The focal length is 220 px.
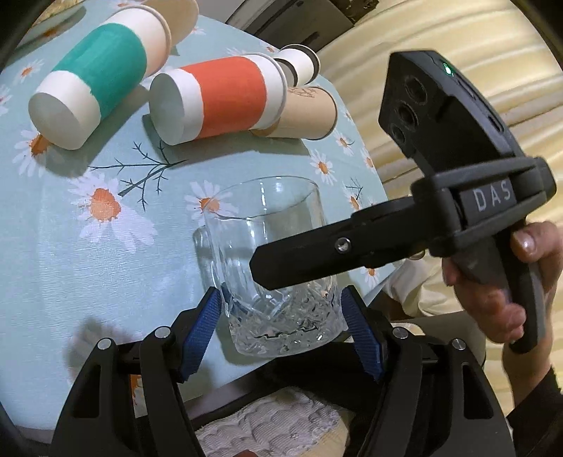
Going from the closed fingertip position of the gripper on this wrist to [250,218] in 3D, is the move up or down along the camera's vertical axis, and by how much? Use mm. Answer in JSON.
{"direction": "up", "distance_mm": 42}

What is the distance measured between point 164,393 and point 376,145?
106.9cm

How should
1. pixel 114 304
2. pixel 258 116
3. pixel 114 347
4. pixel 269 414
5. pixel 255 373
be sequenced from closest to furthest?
pixel 114 347, pixel 114 304, pixel 258 116, pixel 269 414, pixel 255 373

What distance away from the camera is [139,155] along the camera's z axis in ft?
0.390

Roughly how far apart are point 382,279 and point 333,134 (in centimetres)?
26.3

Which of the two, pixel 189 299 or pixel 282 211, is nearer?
pixel 282 211

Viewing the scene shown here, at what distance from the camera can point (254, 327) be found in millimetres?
94

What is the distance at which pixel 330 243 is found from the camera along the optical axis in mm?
74

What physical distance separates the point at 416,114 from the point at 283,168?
147mm

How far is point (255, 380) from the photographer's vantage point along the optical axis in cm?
53.9

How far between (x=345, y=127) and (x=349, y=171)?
0.489 feet

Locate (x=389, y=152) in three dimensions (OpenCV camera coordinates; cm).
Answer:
(46.3, -36.1, 82.2)

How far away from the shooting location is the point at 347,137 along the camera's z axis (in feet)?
1.316

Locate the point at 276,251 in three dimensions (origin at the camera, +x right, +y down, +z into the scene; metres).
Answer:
(-0.003, 0.006, 0.083)

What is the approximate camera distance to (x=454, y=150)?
86mm

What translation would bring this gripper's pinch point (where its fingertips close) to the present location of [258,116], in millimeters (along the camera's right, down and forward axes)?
(-19, -129, 23)

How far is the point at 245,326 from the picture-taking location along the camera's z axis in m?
0.097

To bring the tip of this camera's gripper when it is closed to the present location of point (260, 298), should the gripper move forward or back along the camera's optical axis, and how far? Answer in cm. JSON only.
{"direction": "back", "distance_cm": 3.6}

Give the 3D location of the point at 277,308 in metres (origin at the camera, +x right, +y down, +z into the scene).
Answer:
(-0.003, 0.033, 0.093)

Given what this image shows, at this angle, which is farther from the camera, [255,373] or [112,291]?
[255,373]

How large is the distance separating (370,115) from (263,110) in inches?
38.92

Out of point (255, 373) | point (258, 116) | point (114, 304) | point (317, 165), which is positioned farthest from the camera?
point (255, 373)

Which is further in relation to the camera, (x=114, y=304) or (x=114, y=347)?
(x=114, y=304)

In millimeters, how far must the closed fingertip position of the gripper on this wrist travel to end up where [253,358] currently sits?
57

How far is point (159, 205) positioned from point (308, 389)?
484 mm

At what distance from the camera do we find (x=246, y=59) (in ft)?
0.411

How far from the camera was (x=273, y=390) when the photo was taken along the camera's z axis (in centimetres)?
43.5
